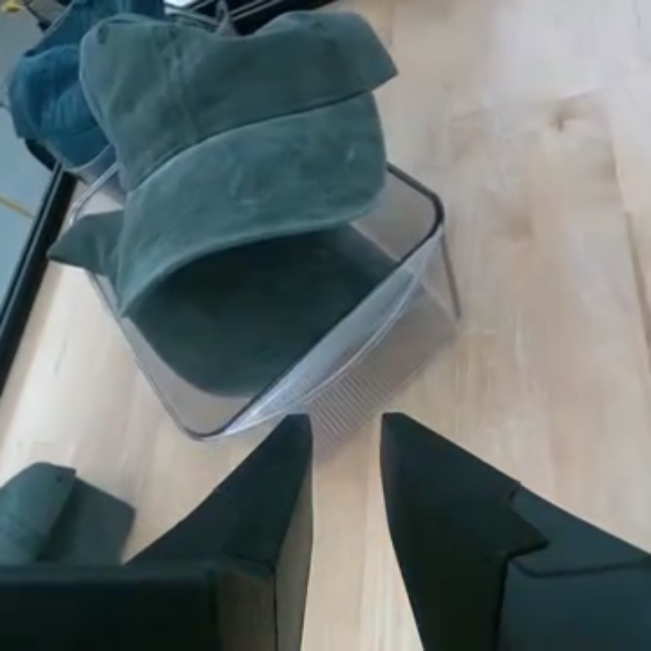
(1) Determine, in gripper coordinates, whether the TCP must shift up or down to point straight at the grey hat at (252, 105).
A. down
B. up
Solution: B. up
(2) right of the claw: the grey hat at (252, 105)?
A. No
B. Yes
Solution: A. No
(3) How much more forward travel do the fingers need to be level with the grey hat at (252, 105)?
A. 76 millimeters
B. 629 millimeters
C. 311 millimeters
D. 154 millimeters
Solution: D. 154 millimeters
